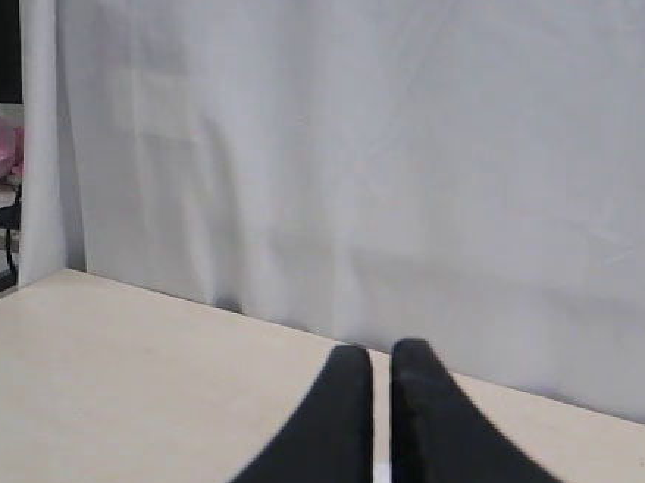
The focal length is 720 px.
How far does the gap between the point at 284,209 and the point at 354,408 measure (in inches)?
29.80

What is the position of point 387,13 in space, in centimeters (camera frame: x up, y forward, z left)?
(22.5, 71.1, -6.4)

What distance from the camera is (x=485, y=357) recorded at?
0.781 meters

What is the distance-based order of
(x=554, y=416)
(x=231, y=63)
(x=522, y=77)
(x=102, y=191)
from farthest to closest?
(x=102, y=191) → (x=231, y=63) → (x=554, y=416) → (x=522, y=77)

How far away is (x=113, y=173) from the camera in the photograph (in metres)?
0.928

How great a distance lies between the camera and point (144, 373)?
799mm

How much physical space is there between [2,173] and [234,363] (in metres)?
0.751

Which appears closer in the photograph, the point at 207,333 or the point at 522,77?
the point at 522,77

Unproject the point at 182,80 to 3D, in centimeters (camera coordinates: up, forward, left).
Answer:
(18.4, 83.0, 15.8)

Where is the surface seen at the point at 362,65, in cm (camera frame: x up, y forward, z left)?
(18.2, 74.1, -4.1)

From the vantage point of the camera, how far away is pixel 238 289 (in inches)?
36.17

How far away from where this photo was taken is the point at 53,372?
80.2cm

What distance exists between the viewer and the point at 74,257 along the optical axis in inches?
40.79

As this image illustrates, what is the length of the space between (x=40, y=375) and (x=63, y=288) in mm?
204

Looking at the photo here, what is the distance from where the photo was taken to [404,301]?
808mm

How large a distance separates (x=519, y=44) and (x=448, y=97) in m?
0.084

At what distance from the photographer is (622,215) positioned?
2.183 ft

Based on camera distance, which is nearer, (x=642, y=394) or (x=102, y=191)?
(x=642, y=394)

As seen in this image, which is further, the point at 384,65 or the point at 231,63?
the point at 231,63

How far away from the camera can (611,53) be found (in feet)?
2.054

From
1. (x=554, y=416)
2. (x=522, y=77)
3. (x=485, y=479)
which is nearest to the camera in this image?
(x=485, y=479)

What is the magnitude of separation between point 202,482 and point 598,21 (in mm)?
531

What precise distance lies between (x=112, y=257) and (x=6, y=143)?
474 mm
